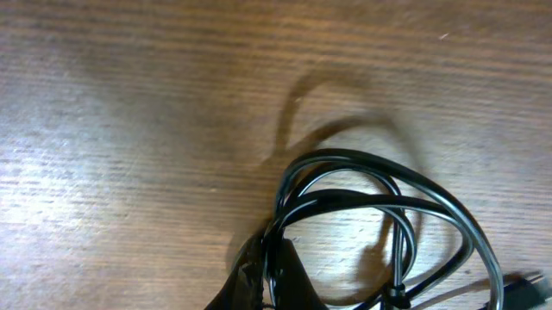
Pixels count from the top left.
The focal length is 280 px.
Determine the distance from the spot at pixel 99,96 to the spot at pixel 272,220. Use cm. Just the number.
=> 6.7
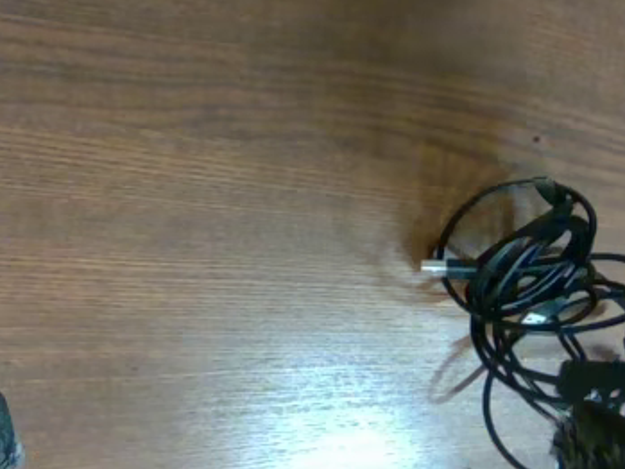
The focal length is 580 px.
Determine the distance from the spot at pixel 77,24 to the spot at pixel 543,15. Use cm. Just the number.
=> 22.1
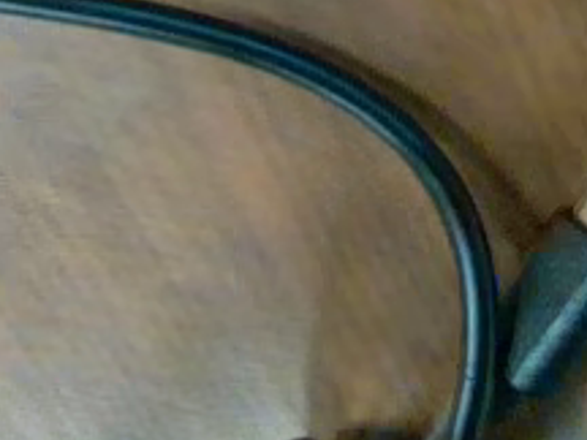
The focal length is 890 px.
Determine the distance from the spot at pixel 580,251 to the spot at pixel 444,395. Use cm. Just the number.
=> 2.4
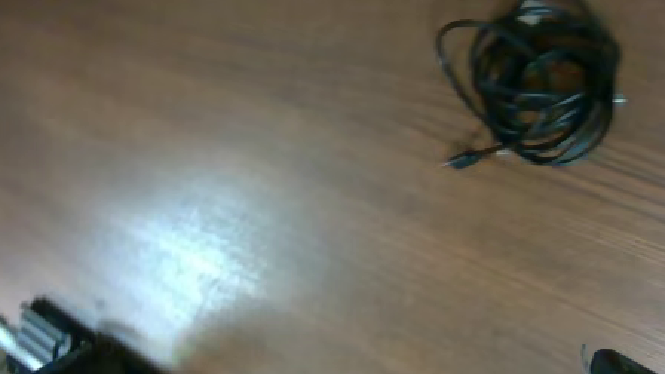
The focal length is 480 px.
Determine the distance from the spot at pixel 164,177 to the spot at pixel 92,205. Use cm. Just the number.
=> 11.6
